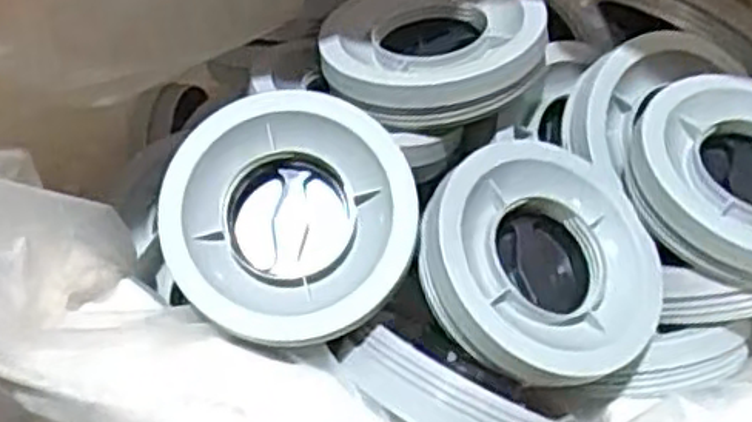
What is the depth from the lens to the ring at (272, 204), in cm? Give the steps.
Opposite edges: (156, 219), (419, 219)
True size across the line of sight ≈ 14.0 cm
Size in the image = 419 - 156 = 263 px
Focal length ≈ 910 px
Distance = focal length × true size / size in the image = 910 × 14.0 / 263 = 48.4 cm
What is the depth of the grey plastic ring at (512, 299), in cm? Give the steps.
Opposite edges: (538, 140), (538, 387)
True size across the line of sight ≈ 13.4 cm
Size in the image = 387 - 140 = 247 px
Distance = focal length × true size / size in the image = 910 × 13.4 / 247 = 49.4 cm
